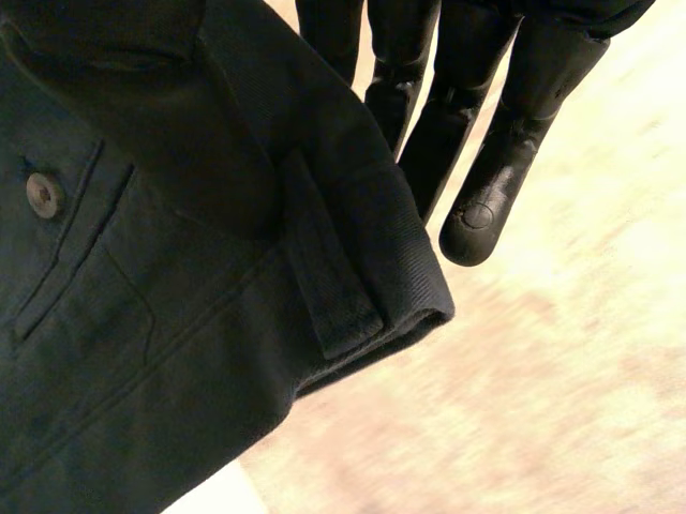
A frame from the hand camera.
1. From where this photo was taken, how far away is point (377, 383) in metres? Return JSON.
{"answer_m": 0.68}
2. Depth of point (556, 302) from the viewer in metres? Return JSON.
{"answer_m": 0.62}
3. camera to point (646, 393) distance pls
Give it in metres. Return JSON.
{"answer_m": 0.57}
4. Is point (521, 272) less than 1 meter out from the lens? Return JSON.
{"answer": true}
